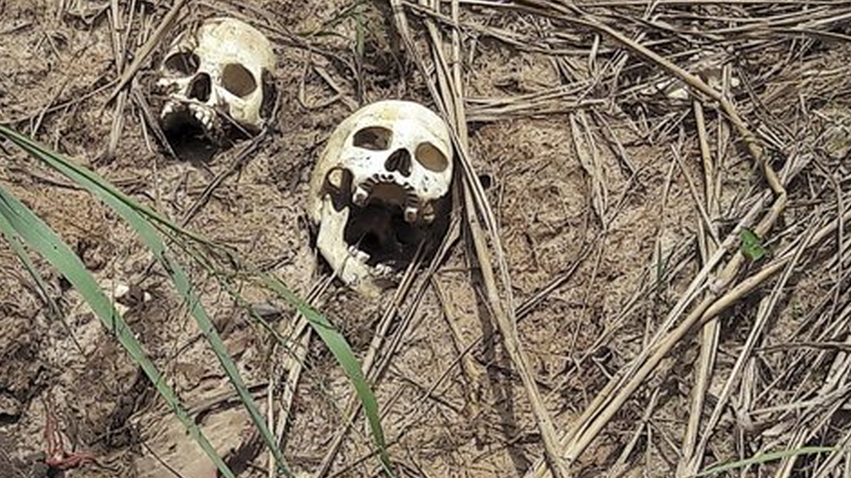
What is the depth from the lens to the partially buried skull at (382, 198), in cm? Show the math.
Opposite edges: (432, 109), (331, 273)
Actual size across the line of sight ~ 35.1 cm
Size in pixels = sqrt((432 - 331)**2 + (273 - 109)**2) = 193 px
Focal length ~ 1400 px
Depth = focal length * actual size / size in pixels = 1400 * 35.1 / 193 = 254.6 cm
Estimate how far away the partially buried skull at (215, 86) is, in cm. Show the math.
Opposite edges: (215, 17), (215, 141)
Actual size across the line of sight ~ 23.8 cm
Size in pixels = 141 - 17 = 124 px
Depth = focal length * actual size / size in pixels = 1400 * 23.8 / 124 = 268.7 cm
